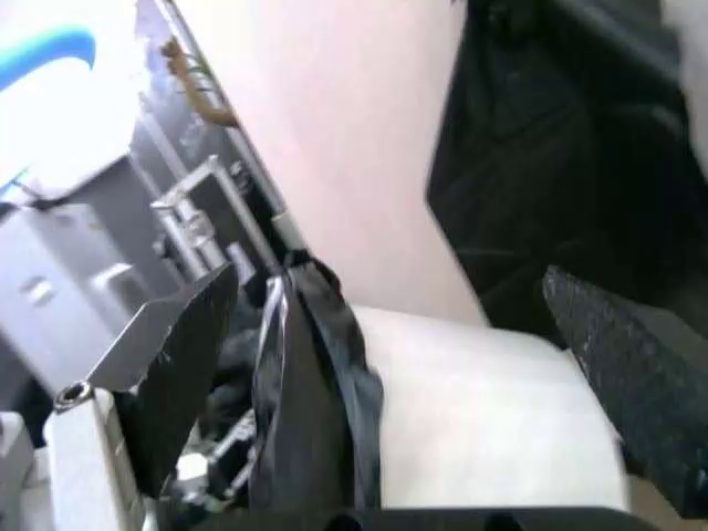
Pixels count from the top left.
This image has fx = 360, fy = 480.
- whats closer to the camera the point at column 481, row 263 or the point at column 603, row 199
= point at column 603, row 199
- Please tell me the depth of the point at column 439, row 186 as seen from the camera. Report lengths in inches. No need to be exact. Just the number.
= 18
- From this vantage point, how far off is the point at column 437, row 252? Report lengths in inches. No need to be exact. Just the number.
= 24
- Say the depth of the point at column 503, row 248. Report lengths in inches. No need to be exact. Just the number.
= 18
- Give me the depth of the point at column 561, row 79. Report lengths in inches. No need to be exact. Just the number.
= 14
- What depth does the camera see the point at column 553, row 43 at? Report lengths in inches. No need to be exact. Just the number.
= 13
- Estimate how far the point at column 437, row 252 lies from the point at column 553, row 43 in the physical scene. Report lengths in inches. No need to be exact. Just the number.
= 12
